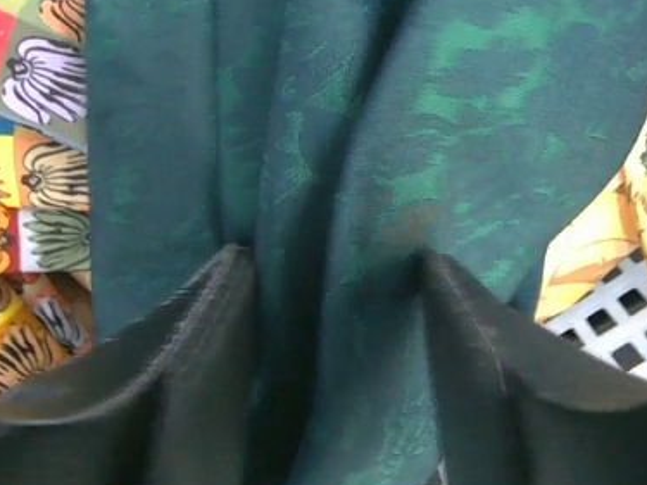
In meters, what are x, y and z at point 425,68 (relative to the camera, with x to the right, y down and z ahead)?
(0.020, -0.033, 0.127)

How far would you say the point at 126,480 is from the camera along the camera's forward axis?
0.198 feet

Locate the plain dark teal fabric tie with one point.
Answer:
(492, 23)

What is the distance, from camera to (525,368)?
82 millimetres

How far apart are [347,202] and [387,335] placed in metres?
0.03

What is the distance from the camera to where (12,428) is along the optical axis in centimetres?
4.4

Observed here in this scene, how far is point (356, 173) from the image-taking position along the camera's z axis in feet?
0.42

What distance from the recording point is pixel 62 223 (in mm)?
166

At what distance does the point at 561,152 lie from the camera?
0.15 metres

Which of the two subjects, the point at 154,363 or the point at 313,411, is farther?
the point at 313,411

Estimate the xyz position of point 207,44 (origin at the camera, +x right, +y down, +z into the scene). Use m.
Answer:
(-0.024, -0.042, 0.141)

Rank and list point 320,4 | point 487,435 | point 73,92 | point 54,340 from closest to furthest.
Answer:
point 487,435
point 320,4
point 73,92
point 54,340

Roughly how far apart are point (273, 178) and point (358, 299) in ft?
0.10

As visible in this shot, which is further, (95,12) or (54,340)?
(54,340)

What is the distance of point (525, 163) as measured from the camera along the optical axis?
0.471ft

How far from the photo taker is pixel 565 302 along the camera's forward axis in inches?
7.55

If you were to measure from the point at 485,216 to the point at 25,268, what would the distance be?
4.28 inches

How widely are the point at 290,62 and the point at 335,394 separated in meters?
0.07
